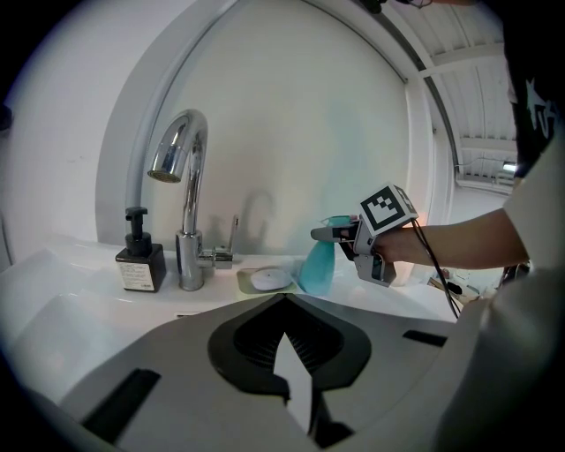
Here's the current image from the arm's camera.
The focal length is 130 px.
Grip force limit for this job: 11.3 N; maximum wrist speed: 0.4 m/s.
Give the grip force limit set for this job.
11.3 N
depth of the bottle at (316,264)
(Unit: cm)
29.6 cm
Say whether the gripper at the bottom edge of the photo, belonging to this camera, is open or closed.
I can't tell for sure
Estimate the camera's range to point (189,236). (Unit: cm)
19.0 cm
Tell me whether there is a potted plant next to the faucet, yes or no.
No, there is no potted plant next to the faucet.
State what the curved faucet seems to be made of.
It seems to be made of shiny chrome-plated metal.
